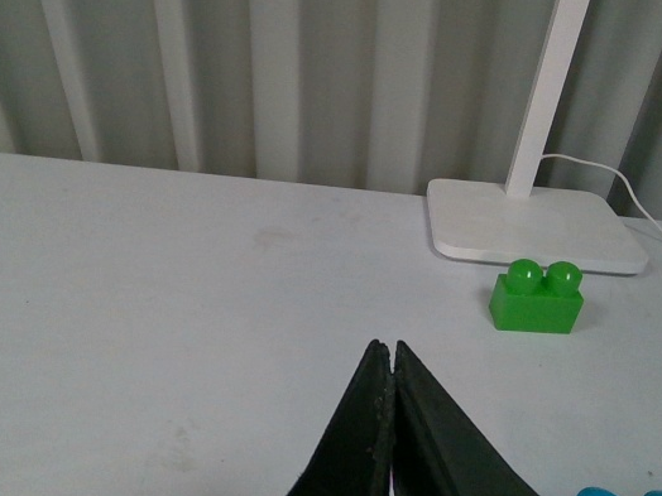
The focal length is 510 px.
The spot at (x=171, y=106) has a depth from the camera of 66.3 centimeters.
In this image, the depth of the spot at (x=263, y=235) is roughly 53.1 centimeters.
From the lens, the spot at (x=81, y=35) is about 62.3 centimeters away.
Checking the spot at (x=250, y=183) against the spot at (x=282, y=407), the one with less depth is the spot at (x=282, y=407).
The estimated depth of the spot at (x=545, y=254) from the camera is 48.5 centimeters.
